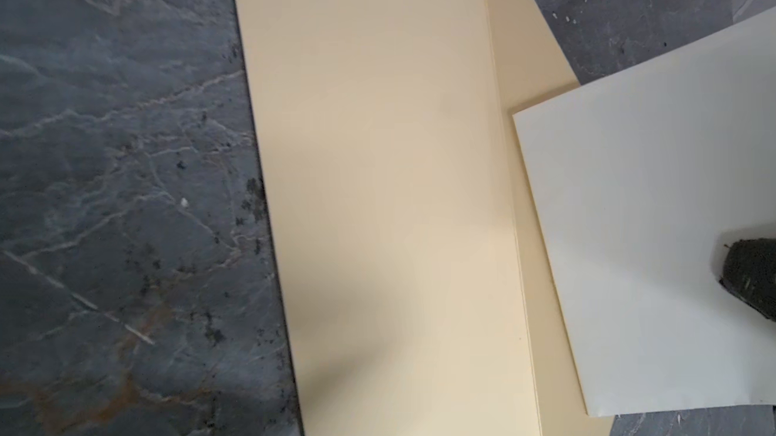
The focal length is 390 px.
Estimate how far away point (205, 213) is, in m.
0.100
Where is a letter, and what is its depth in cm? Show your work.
Position in the image: (673, 228)
Edges: (653, 58), (737, 404)
Apparent span = sqrt((737 - 653)^2 + (404 - 58)^2) = 356 px
Real span ≈ 12.9 cm
Distance from the camera = focal length * real span / apparent span = 390 * 12.9 / 356 = 14.1 cm
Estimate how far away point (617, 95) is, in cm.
15.6
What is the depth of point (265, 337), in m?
0.108
